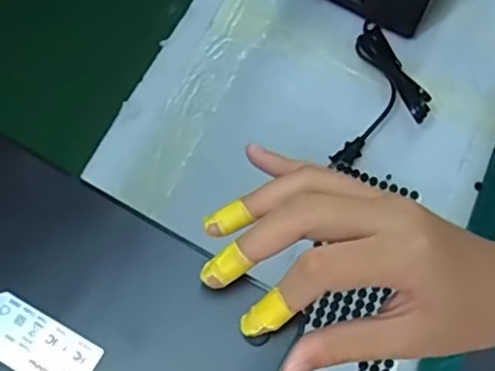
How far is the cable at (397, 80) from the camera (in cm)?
66.8
